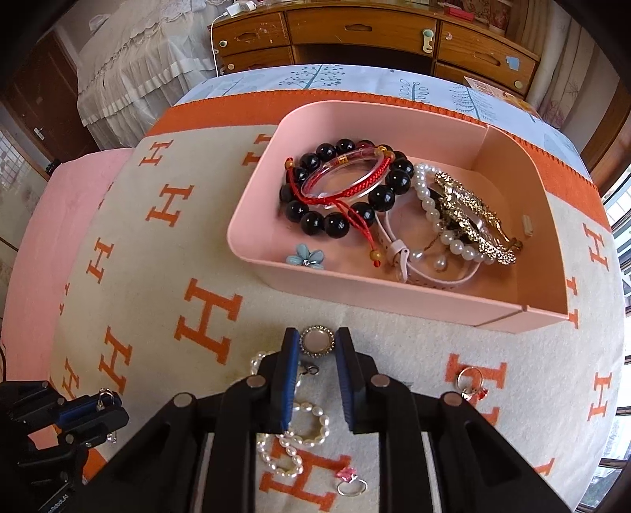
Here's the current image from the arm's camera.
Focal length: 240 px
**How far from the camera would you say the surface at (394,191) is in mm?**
127

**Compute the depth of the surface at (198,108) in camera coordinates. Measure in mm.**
252

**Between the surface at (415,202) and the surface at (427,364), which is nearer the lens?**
surface at (427,364)

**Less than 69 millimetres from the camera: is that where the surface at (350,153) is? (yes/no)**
No

